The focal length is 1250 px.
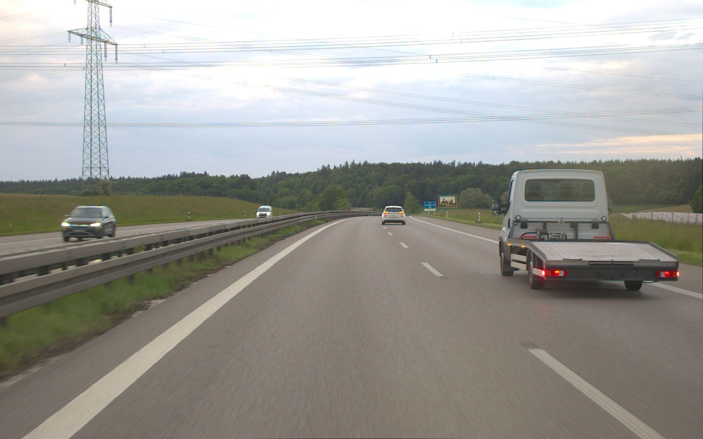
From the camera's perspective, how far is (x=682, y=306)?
18.8m

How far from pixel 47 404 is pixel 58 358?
2.79 metres

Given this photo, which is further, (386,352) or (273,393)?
(386,352)

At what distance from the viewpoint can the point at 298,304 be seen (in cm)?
1843

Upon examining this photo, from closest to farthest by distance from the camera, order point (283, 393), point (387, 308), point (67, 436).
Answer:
point (67, 436)
point (283, 393)
point (387, 308)

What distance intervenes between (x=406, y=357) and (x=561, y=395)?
259 cm

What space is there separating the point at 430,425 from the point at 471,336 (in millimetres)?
5848

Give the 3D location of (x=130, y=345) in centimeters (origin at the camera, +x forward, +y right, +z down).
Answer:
(1329, -231, 137)

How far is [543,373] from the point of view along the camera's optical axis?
11308 mm

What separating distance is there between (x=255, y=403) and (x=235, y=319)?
6.74 metres

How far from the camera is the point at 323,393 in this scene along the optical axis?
1000 cm

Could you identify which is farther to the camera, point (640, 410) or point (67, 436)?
point (640, 410)

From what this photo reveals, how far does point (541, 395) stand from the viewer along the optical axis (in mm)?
9966

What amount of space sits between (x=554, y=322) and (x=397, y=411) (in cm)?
710

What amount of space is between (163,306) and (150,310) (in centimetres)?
86

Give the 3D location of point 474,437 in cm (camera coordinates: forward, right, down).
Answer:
(816, 81, 144)

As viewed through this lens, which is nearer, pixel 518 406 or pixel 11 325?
pixel 518 406

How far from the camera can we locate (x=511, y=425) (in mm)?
8666

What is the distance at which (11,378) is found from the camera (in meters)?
10.7

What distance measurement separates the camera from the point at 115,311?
669 inches

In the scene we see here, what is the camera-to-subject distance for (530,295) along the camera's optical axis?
68.3 feet

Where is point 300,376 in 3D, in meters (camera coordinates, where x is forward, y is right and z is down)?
(10.86, -0.43, 1.39)

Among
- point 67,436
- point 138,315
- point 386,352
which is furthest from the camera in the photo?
point 138,315
